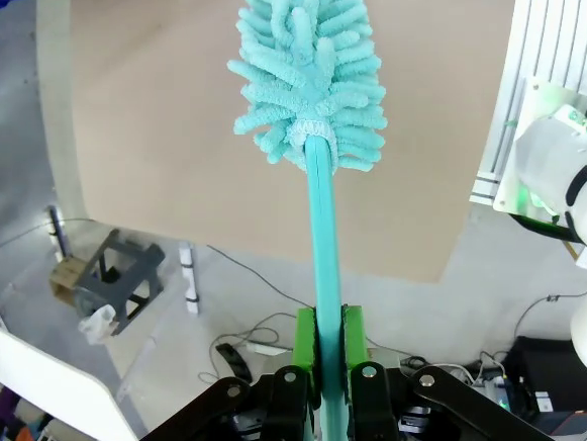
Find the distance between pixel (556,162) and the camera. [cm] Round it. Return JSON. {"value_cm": 41}
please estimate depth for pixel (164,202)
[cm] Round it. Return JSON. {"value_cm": 54}
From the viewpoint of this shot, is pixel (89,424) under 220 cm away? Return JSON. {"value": true}
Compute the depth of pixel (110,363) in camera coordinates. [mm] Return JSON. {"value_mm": 2497}
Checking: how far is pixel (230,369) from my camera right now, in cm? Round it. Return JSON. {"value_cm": 217}
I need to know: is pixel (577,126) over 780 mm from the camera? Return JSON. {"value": false}
